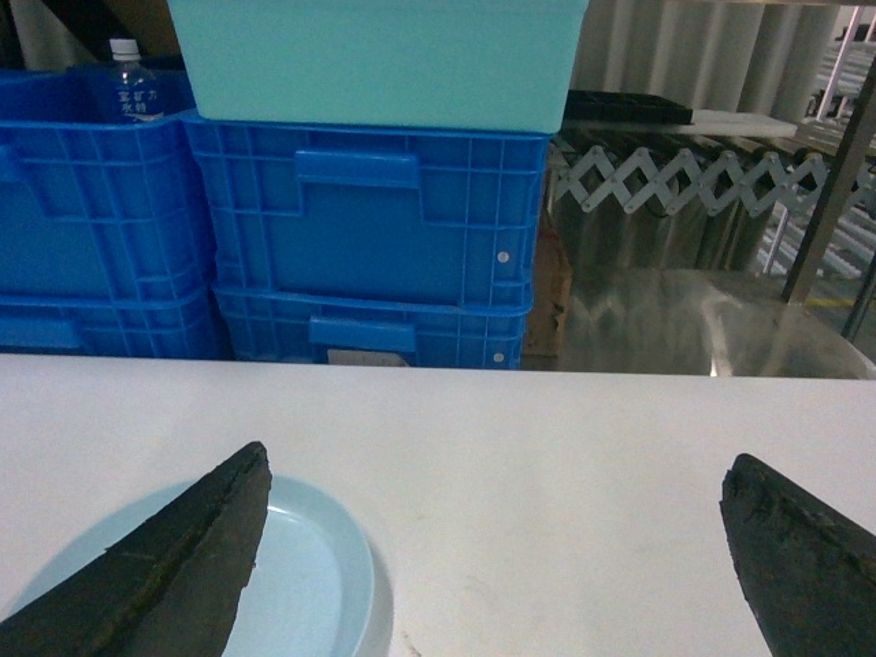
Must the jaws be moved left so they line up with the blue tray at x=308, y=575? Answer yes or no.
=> Yes
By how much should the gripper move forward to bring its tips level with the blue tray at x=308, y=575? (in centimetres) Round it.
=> Still 13 cm.
